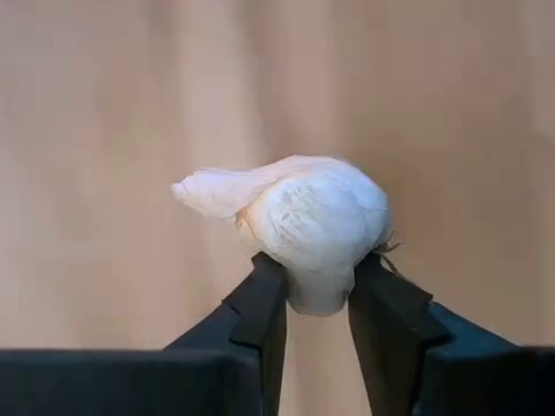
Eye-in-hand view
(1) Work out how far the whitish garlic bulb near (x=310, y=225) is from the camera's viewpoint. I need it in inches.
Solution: 3.6
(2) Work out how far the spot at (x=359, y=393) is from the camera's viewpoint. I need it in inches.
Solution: 8.1
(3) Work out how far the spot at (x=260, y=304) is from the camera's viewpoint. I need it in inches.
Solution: 2.9
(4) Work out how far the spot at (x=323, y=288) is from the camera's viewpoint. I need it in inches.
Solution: 3.8
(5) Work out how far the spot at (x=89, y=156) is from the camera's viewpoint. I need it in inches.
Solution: 8.3
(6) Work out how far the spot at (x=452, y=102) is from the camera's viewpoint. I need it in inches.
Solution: 7.2
